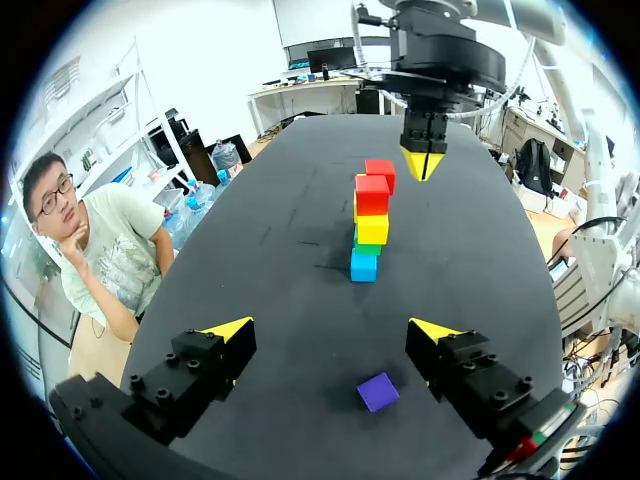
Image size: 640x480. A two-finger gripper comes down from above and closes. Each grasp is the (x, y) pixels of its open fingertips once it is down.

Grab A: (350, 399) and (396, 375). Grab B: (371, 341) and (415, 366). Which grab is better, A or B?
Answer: A

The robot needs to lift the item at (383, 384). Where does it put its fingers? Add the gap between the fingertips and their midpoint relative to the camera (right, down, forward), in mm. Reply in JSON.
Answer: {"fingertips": [[353, 404], [399, 379]], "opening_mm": 52, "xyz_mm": [47, 147, 169]}

